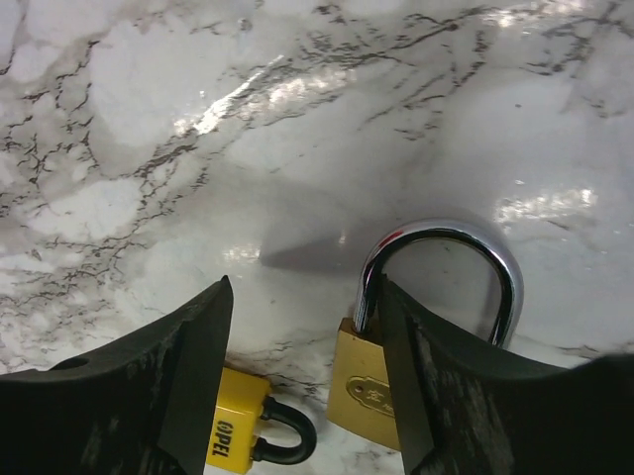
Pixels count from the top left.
To make the brass padlock at (363, 388) bump the yellow padlock at (234, 435) by a sideways shove, should the shove go rightward or leftward, as the camera sees it?
leftward
Starting above the yellow padlock at (234, 435), does the gripper need to move left in the image to reach the brass padlock at (363, 388)?
no
